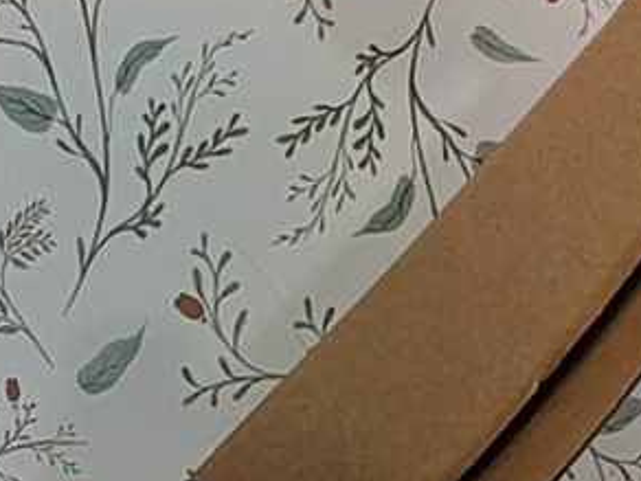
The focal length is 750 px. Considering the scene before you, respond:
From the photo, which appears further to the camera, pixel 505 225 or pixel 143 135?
pixel 143 135

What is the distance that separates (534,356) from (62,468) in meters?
0.190

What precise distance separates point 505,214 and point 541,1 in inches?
7.39

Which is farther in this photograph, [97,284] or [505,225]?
[97,284]

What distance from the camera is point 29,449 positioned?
0.241 metres

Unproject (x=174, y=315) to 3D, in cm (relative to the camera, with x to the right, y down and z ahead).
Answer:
(-4.9, 2.5, 24.8)

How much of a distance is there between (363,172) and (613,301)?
0.510 feet

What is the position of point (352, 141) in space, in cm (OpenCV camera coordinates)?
(1.1, -3.4, 25.8)

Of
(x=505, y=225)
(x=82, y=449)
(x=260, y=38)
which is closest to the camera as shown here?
(x=505, y=225)

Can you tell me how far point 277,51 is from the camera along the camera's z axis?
0.262 meters

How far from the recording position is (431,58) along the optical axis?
263 millimetres

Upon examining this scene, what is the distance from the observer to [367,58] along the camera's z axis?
0.262 metres

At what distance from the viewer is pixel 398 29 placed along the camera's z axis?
264 millimetres

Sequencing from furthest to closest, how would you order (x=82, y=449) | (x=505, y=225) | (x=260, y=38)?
(x=260, y=38) > (x=82, y=449) > (x=505, y=225)

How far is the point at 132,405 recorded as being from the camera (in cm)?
24.4

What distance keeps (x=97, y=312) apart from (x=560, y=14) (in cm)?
20.2

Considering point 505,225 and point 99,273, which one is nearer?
point 505,225

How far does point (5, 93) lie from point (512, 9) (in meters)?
0.192

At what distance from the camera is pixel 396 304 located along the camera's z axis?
10.8 cm

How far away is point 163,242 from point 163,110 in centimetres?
4.7

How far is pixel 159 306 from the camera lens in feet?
0.816

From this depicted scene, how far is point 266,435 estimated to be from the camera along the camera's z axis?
104mm

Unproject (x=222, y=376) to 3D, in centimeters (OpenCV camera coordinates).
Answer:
(-3.2, 4.5, 24.6)
